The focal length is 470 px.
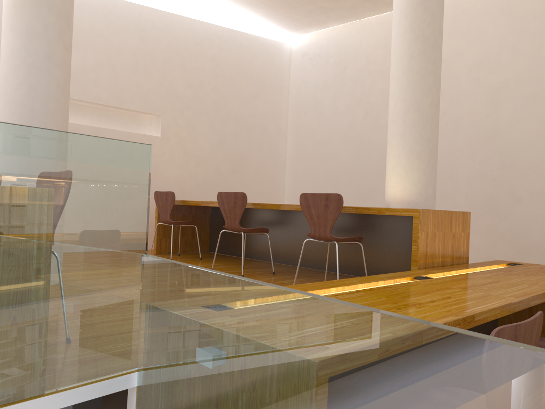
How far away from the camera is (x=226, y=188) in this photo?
21.5 feet

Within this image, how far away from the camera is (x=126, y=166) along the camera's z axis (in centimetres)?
155

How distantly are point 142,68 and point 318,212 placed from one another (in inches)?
134

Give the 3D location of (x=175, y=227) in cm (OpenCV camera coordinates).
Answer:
(-110, 26, 538)

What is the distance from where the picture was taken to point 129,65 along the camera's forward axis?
5487 mm

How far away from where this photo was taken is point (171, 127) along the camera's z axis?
5898 mm

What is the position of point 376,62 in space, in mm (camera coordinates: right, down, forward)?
(1375, -1874, 6237)

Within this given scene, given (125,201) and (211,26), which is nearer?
(125,201)

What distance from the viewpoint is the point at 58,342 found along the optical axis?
140 centimetres

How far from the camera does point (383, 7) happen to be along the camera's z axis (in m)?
5.99

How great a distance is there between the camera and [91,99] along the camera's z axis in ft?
17.0

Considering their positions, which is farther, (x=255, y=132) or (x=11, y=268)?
(x=255, y=132)

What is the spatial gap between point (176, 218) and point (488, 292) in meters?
3.84

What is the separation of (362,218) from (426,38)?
1598 millimetres

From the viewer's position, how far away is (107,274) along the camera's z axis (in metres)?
1.51

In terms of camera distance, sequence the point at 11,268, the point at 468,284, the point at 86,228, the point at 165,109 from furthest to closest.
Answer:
the point at 165,109 → the point at 468,284 → the point at 86,228 → the point at 11,268

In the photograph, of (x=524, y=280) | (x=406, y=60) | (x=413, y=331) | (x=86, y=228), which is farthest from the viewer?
(x=406, y=60)

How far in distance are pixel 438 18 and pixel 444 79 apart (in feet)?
5.61

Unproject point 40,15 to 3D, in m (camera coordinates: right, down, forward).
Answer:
(-1.48, -1.21, 3.02)

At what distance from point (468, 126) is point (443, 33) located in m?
1.19

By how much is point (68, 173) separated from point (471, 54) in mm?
5120

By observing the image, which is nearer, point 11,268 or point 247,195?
point 11,268

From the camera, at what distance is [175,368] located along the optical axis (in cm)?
140
